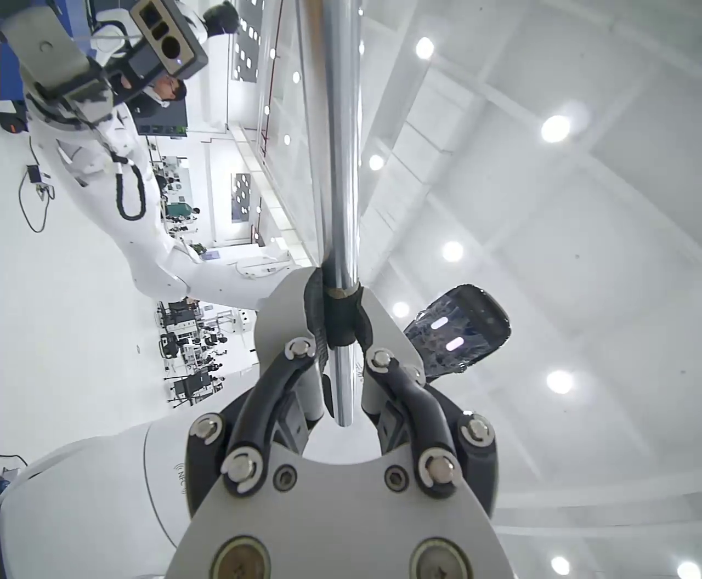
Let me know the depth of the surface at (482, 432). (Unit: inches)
approx. 2.8in
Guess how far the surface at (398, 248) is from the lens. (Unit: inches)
approx. 190.0in
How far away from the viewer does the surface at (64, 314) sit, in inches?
approx. 83.7in
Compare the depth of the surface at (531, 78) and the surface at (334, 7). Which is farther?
the surface at (531, 78)
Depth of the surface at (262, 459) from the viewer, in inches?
approx. 2.4in
